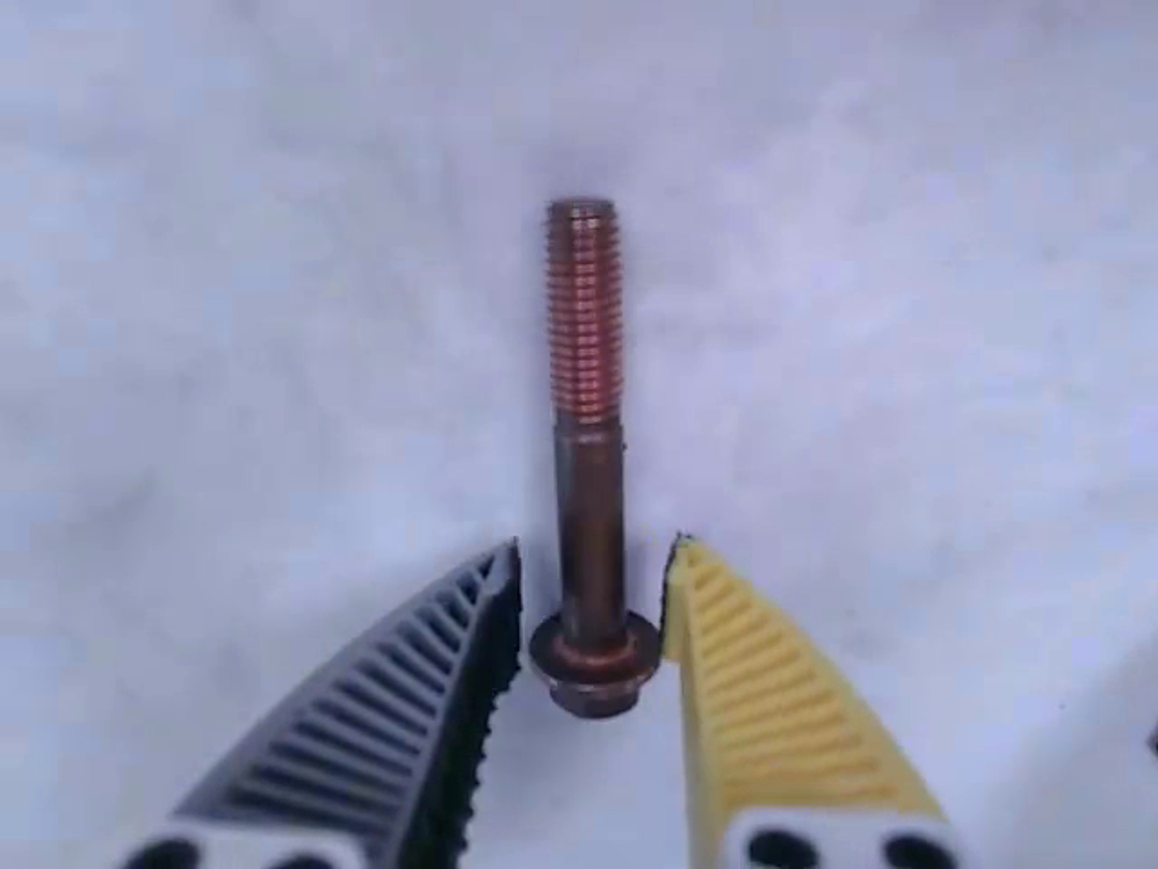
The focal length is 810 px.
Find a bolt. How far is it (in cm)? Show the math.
Location: (590, 419)
Edge pixels: (595, 200), (595, 719)
Apparent size = 719 - 200 = 519 px
Physical size ≈ 7.6 cm
Distance from the camera = focal length × physical size / apparent size = 810 × 7.6 / 519 = 11.9 cm
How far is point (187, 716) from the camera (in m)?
0.138
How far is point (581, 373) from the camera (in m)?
0.117
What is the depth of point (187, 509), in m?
0.122
